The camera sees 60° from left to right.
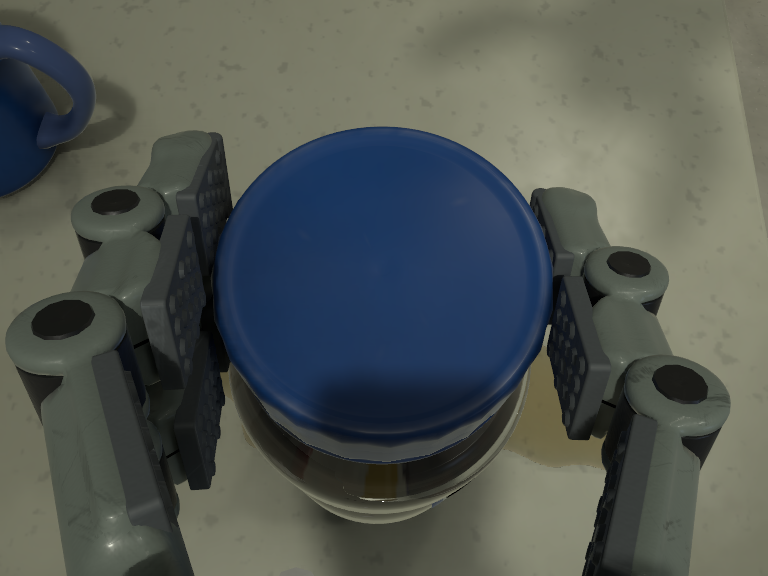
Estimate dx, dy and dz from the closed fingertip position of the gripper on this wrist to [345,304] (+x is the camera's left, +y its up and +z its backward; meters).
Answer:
(0.006, -0.014, 0.024)

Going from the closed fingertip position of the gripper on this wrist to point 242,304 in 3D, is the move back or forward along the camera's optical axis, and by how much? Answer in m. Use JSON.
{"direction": "back", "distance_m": 0.025}

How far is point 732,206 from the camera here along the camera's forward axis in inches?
13.70

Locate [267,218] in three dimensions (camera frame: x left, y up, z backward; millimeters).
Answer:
(22, 13, -127)

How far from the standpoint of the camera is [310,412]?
114 millimetres

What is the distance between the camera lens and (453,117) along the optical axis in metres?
0.364

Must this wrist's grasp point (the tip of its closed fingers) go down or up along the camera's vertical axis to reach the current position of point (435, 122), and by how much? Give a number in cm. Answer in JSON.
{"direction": "up", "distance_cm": 7.9}

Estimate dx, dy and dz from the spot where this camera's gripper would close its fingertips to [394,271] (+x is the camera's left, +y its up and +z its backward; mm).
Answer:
(-3, -8, 22)

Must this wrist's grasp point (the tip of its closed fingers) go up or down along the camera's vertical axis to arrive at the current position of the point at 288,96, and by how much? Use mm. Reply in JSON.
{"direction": "up", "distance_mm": 94}

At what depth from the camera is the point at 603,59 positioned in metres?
0.381

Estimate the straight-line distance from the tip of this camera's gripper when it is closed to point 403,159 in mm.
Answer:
20

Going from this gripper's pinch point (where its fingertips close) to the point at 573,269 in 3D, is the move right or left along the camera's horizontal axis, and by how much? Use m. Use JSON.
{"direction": "right", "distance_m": 0.037}

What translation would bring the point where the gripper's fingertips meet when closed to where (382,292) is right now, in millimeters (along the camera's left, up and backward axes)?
(0, -11, 23)

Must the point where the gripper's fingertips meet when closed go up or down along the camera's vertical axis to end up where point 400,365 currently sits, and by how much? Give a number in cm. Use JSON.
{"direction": "down", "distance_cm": 2.4}

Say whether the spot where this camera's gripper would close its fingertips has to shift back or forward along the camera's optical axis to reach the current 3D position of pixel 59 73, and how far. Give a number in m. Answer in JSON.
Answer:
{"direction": "forward", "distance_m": 0.134}

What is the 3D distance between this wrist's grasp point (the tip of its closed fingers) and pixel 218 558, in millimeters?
195

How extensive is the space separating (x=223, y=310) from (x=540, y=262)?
0.059 meters

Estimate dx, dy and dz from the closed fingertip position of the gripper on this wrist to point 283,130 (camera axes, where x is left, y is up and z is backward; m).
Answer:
(0.053, 0.074, -0.212)

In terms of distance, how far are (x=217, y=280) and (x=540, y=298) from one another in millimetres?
59

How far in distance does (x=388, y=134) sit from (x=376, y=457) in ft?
0.209
